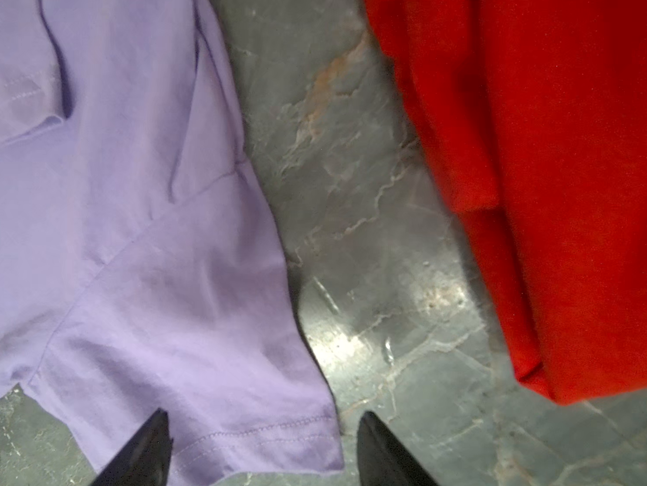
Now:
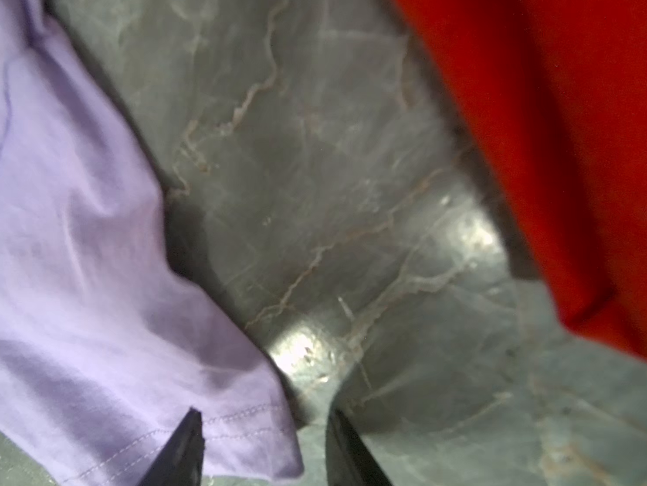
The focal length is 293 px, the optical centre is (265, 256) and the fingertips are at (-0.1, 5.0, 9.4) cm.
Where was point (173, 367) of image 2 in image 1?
[250, 382]
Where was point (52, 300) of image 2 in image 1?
[177, 321]
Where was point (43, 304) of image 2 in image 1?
[163, 322]
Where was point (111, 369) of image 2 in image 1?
[192, 379]
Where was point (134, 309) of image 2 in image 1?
[258, 338]
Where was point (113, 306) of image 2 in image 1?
[242, 334]
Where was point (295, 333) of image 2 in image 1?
[351, 367]
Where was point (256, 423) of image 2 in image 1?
[308, 430]
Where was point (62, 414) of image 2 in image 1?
[143, 412]
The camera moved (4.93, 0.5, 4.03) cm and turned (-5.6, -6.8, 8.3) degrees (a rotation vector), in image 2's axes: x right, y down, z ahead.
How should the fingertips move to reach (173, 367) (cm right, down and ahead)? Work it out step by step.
Match in image 1: (250, 382)
Lens distortion: small
Without the rotation = (250, 382) rotated by (5.6, 6.8, -8.3) degrees = (300, 348)
Parallax in x = 300 - 173 = 127 px
Pixels from centre = 300 - 265 = 35 px
Depth = (focal length × move right - pixels from centre × move ahead) / parallax = (293 × 4.93 - 35 × 4.03) / 127 = (1444.49 - 141.05) / 127 = 1303.44 / 127 = 10.3 cm
Right of the camera ≈ -3.2 cm
Down from the camera ≈ 3.6 cm
Offset = (right, down, depth) - fingertips = (-3.2, 3.6, 10.3) - (-0.1, 5.0, 9.4) = (-3.1, -1.4, 0.9) cm
Is that point where the fingertips would close? maybe
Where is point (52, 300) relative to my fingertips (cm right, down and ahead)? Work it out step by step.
Match in image 1: (177, 321)
Lens distortion: small
Without the rotation = (177, 321) rotated by (5.6, 6.8, -8.3) degrees = (223, 299)
Parallax in x = 223 - 52 = 171 px
Pixels from centre = 223 - 265 = -42 px
Depth = (focal length × move right - pixels from centre × move ahead) / parallax = (293 × 4.93 - (-42) × 4.03) / 171 = (1444.49 - (-169.26)) / 171 = 1613.75 / 171 = 9.4 cm
Right of the camera = (x - centre x) × depth / focal length = (52 - 265) × 9.4 / 293 = -6.8 cm
Down from the camera = (y - centre y) × depth / focal length = (300 - 256) × 9.4 / 293 = 1.4 cm
Offset = (right, down, depth) - fingertips = (-6.8, 1.4, 9.4) - (-0.1, 5.0, 9.4) = (-6.7, -3.6, 0.0) cm
Is that point where the fingertips would close? no
